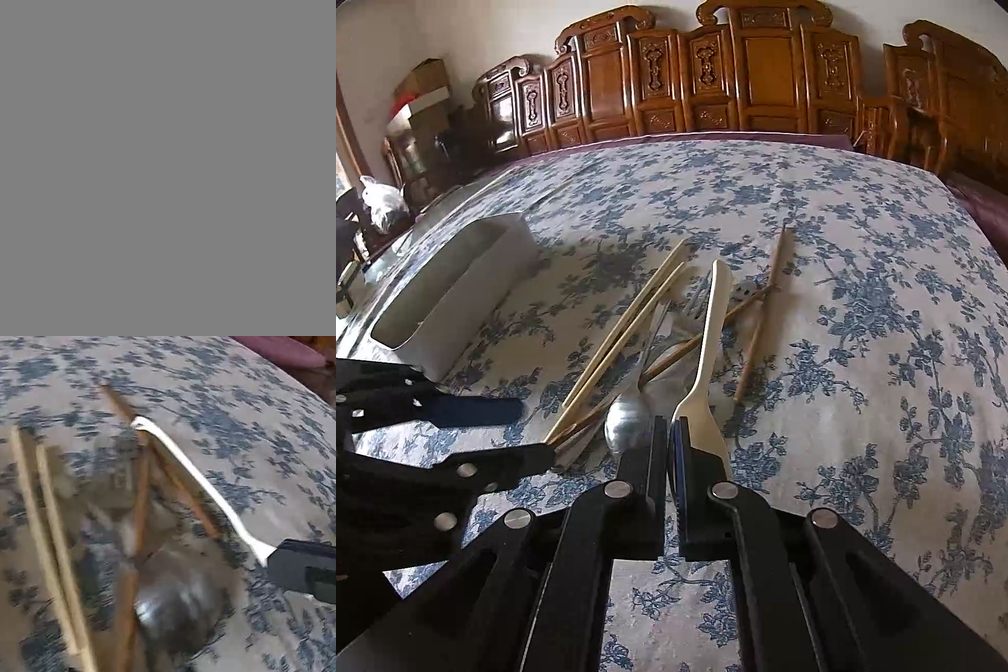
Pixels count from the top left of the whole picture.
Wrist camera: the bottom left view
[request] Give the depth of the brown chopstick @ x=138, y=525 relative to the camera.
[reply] 20.2cm.
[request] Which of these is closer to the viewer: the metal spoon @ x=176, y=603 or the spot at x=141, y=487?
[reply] The metal spoon @ x=176, y=603.
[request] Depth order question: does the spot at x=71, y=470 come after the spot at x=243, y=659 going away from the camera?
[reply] Yes.
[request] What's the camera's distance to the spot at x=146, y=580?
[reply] 17.1cm.
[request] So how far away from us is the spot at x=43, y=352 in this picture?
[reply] 37.6cm.
